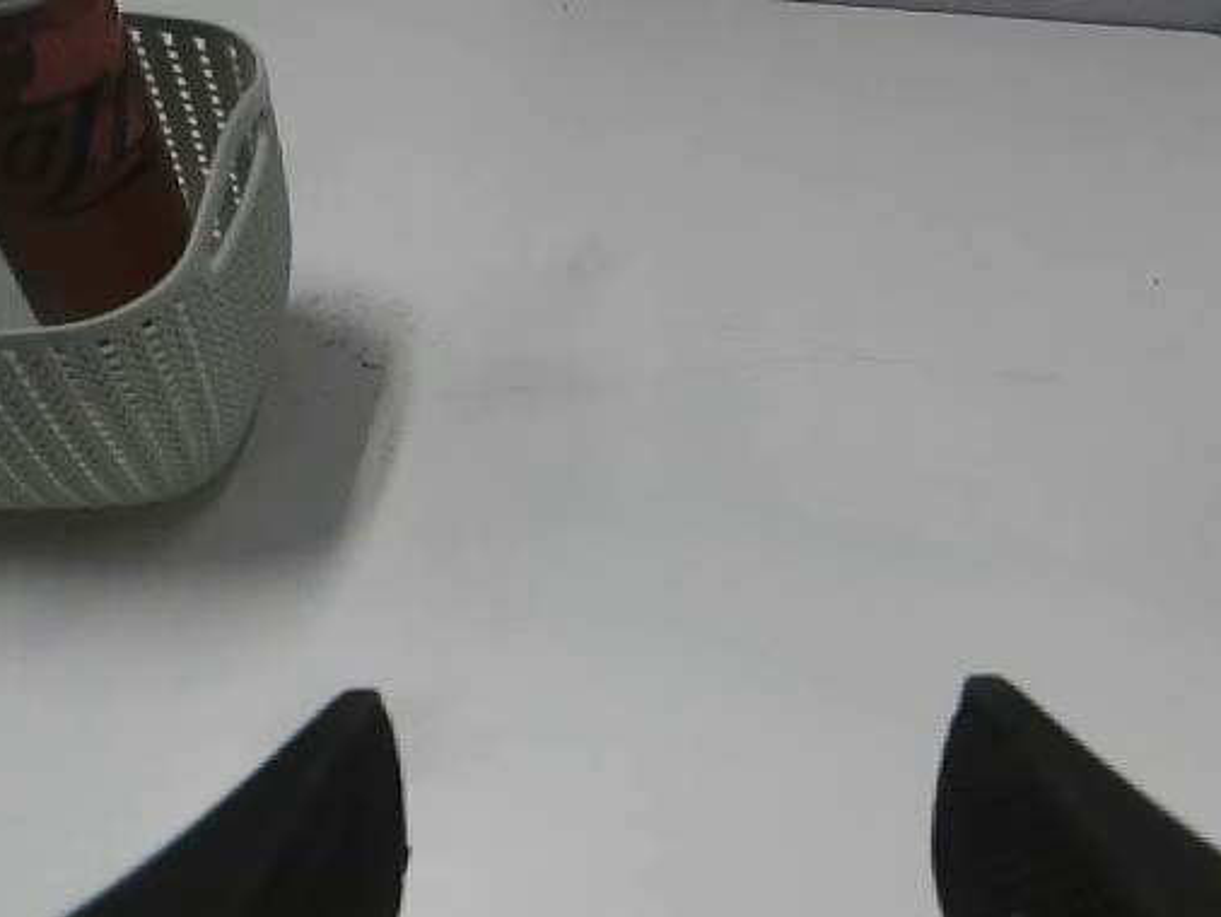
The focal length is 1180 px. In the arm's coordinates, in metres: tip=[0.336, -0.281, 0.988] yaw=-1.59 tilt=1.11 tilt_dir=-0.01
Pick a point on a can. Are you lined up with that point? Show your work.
Can: pixel (63, 170)
Going straight down, the gripper lands: below the image
Gap right in the image ≈ -0.159 m
Gap up in the image ≈ 0.223 m
Image right, in the arm's axes = (cos(yaw), sin(yaw)) = (cos(-1.59), sin(-1.59)) = (-0.019, -1.000)
Image up, in the arm's axes = (-sin(yaw), cos(yaw)) = (1.000, -0.019)
Move = gap right · image right + gap up · image up = -0.159 · (-0.019, -1.000) + 0.223 · (1.000, -0.019) = (0.226, 0.155) m
Target = tip + move = (0.336, -0.281) + (0.226, 0.155) = (0.562, -0.126) m
Distance to move = √(0.226² + 0.155²) = 0.274 m
Lined up (within 0.02 m)? 0.274 ≥ 0.02, so no
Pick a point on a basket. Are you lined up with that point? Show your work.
Basket: pixel (107, 363)
Going straight down, the gripper lands: below the image
Gap right in the image ≈ -0.143 m
Gap up in the image ≈ 0.174 m
Image right, in the arm's axes = (cos(yaw), sin(yaw)) = (cos(-1.59), sin(-1.59)) = (-0.019, -1.000)
Image up, in the arm's axes = (-sin(yaw), cos(yaw)) = (1.000, -0.019)
Move = gap right · image right + gap up · image up = -0.143 · (-0.019, -1.000) + 0.174 · (1.000, -0.019) = (0.177, 0.140) m
Target = tip + move = (0.336, -0.281) + (0.177, 0.140) = (0.513, -0.141) m
Distance to move = √(0.177² + 0.140²) = 0.226 m
Lined up (within 0.02 m)? 0.226 ≥ 0.02, so no
